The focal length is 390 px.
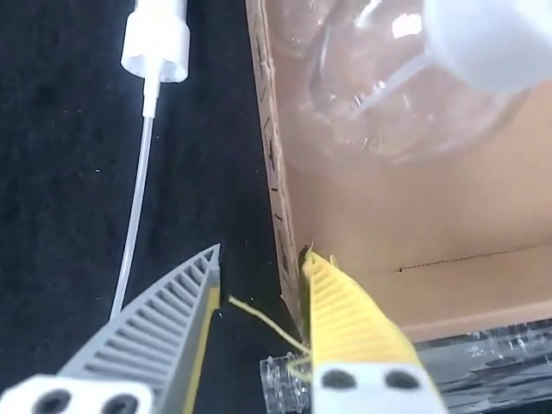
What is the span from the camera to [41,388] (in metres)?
0.07

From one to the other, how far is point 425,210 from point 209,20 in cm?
11.6

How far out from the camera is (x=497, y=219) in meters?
0.16

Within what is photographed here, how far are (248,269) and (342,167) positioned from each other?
0.183 feet

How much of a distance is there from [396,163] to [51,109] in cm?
13.8

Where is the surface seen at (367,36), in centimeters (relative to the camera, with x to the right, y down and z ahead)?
(4.1, -6.6, 15.7)

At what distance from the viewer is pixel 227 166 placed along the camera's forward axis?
160 mm

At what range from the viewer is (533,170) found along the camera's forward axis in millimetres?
160

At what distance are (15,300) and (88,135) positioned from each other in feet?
0.23

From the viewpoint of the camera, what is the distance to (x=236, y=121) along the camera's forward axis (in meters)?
0.16

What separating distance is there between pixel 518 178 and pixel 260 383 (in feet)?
0.44

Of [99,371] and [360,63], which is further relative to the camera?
[360,63]

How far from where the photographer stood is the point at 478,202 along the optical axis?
6.22 inches

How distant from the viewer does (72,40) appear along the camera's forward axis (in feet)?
0.51

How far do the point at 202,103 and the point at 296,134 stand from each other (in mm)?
41

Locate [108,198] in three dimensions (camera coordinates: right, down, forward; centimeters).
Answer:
(-6.3, -0.1, 15.7)

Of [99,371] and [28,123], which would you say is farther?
[28,123]

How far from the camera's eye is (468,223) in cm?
15.7

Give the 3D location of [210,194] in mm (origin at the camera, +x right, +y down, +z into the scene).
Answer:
(-23, -3, 159)

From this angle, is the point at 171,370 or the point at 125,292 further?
the point at 125,292

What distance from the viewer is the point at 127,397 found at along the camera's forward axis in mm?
71
